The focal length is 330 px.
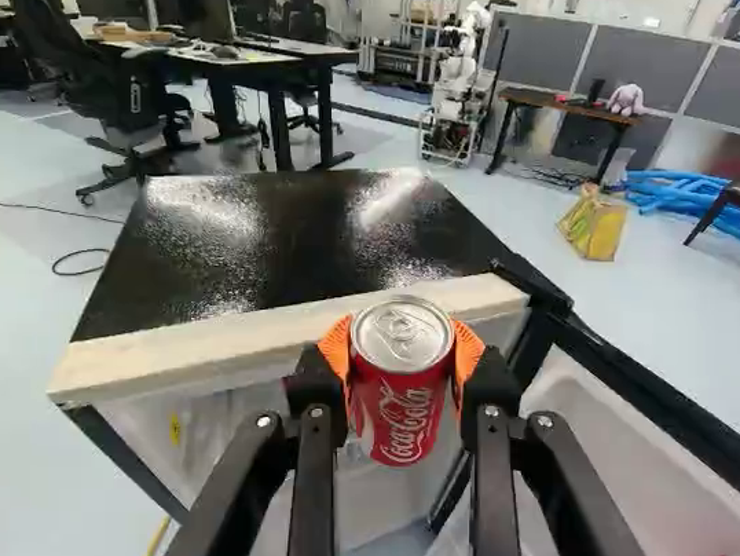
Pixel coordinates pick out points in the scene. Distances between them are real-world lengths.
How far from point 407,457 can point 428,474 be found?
66.8 cm

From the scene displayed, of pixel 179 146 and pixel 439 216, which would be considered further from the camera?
pixel 179 146

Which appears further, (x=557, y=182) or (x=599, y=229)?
(x=557, y=182)

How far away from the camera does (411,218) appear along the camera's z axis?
0.491m

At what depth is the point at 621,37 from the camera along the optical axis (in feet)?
7.867

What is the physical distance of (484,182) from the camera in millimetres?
2741

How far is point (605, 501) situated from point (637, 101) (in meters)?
3.132

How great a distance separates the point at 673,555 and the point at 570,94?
345.0 cm

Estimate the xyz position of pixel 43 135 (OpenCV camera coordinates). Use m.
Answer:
(-2.605, -1.139, 2.797)

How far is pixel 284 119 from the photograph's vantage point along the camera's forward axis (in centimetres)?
207.6

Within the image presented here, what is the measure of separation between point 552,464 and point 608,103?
3192 millimetres

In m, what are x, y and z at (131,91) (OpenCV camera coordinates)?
(-1.112, -0.873, 1.625)

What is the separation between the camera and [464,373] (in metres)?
0.145

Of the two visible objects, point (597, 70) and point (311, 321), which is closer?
point (311, 321)

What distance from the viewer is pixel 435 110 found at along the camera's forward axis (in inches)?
112.73

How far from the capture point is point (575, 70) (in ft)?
8.695

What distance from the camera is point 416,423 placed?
0.180 meters
